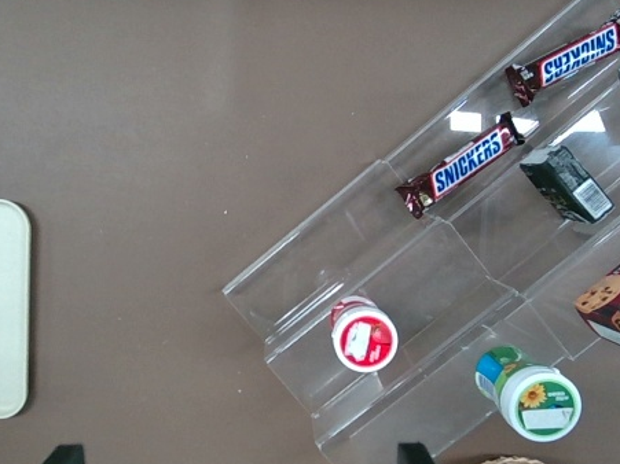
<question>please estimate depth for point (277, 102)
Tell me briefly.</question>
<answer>Point (277, 102) appears at a camera distance of 58.8 centimetres.</answer>
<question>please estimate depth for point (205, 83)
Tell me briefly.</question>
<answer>Point (205, 83) appears at a camera distance of 58.6 centimetres.</answer>
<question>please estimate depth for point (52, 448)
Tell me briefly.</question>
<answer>Point (52, 448) appears at a camera distance of 64.2 centimetres.</answer>
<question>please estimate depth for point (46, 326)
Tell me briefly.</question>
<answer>Point (46, 326) appears at a camera distance of 60.0 centimetres.</answer>
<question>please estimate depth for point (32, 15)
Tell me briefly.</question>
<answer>Point (32, 15) appears at a camera distance of 58.0 centimetres.</answer>
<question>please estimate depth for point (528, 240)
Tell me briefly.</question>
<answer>Point (528, 240) appears at a camera distance of 59.9 centimetres.</answer>
